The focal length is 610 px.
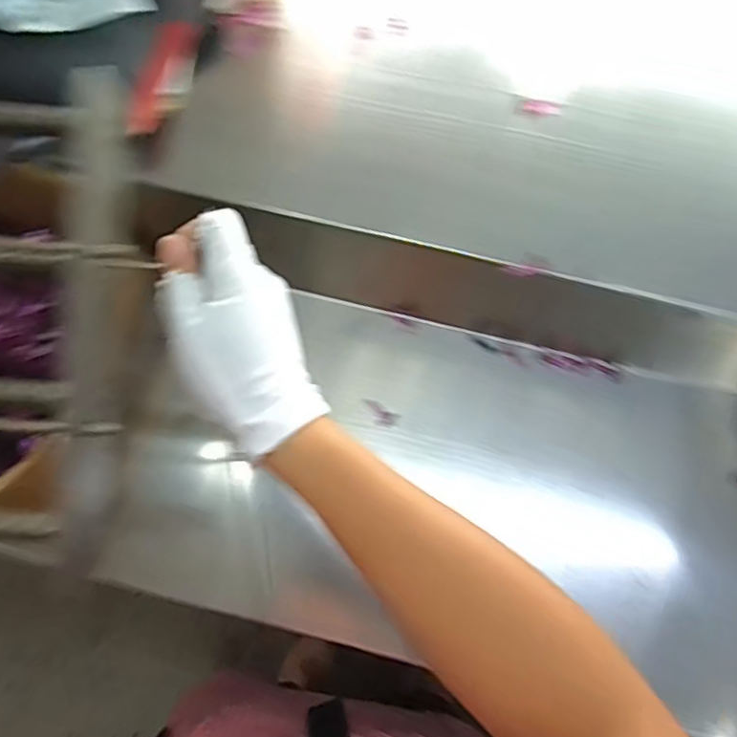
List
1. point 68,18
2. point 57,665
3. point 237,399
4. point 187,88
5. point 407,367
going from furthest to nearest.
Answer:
point 57,665, point 407,367, point 187,88, point 68,18, point 237,399

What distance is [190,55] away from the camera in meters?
0.51

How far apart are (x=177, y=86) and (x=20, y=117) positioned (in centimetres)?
20.8

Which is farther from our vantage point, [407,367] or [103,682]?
[103,682]

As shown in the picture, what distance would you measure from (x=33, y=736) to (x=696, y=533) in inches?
53.88

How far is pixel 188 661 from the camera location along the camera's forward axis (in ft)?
3.86

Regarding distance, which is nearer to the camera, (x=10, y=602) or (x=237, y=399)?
(x=237, y=399)

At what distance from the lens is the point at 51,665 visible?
45.78 inches

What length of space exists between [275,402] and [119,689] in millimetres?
1121

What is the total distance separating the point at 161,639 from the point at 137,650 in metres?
0.05

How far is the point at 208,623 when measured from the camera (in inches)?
47.00

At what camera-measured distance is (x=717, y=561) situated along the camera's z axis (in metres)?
1.29

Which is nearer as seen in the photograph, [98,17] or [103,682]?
[98,17]

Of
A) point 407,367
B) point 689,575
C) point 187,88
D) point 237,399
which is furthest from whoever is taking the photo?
point 689,575

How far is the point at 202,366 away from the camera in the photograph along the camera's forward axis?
11.62 inches

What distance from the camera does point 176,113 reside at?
0.50m

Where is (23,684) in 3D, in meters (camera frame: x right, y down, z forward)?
(-0.651, 0.593, 1.157)

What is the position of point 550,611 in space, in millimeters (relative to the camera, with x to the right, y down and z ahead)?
(82, 109, 288)

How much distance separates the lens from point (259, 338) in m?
0.31

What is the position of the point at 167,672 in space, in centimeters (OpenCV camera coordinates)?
(-38.1, 57.1, 117.1)

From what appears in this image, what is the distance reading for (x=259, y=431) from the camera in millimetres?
299

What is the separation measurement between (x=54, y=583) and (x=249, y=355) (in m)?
1.12

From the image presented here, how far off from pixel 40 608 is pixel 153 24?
3.651ft
